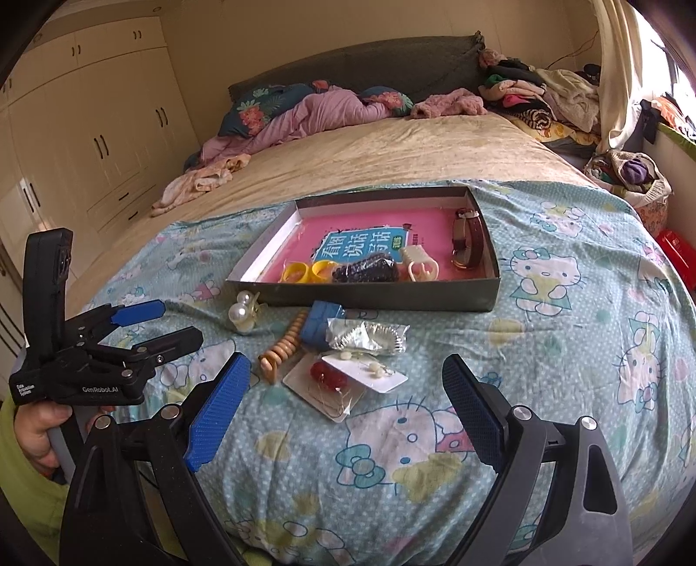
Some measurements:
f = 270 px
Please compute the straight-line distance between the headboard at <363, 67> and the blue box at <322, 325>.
2.070 metres

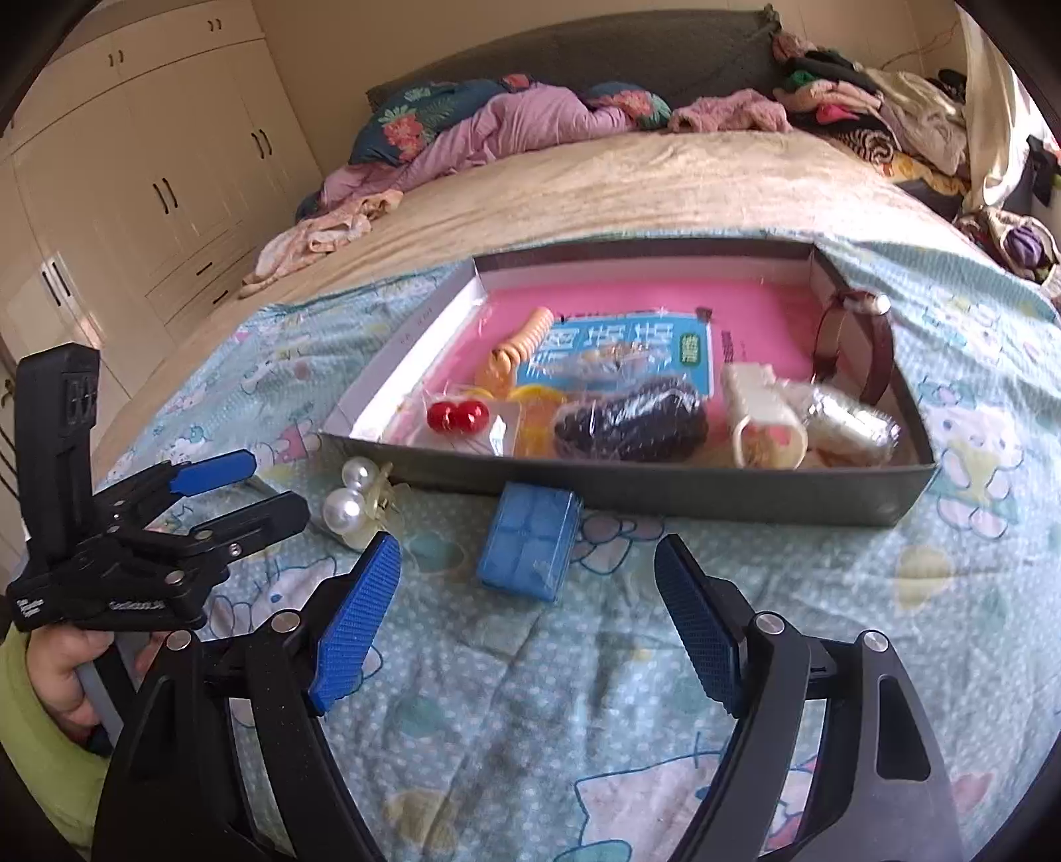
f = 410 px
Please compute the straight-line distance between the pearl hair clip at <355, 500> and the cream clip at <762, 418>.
0.179 metres

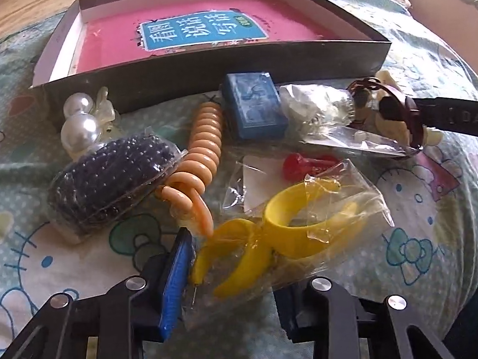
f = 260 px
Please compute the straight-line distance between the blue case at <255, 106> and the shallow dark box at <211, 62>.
0.042 metres

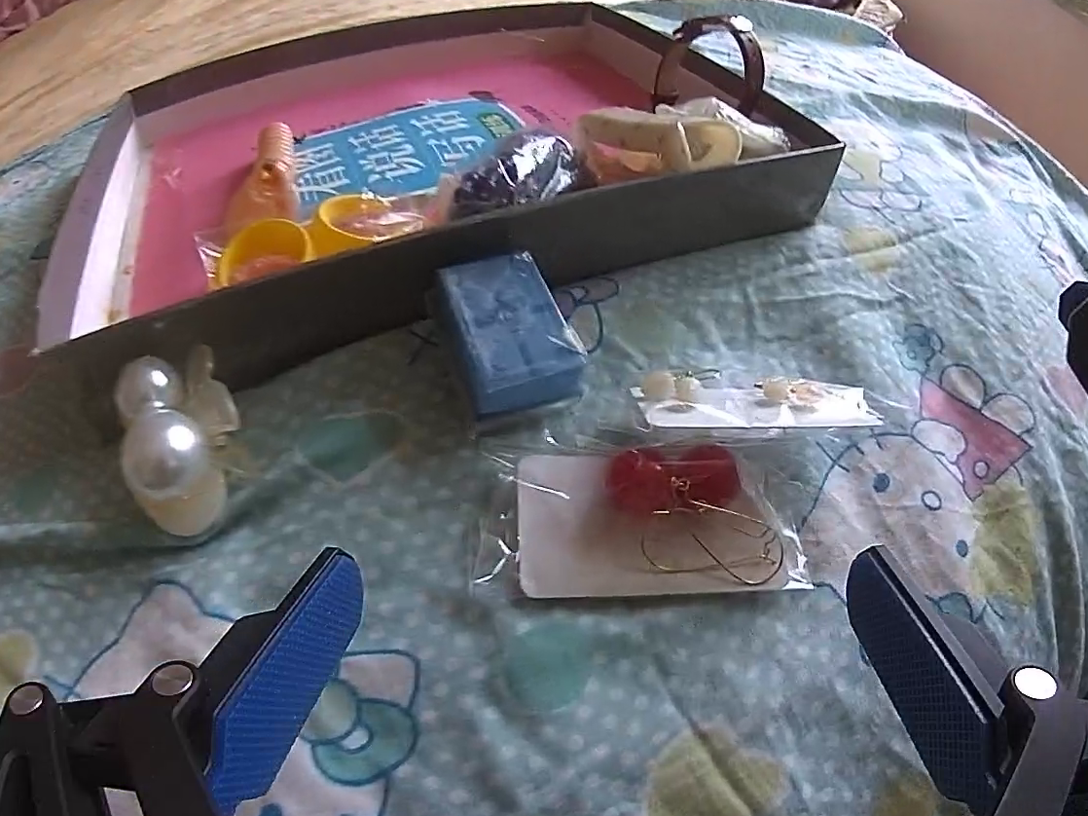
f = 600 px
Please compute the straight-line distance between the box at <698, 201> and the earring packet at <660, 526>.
0.115 metres

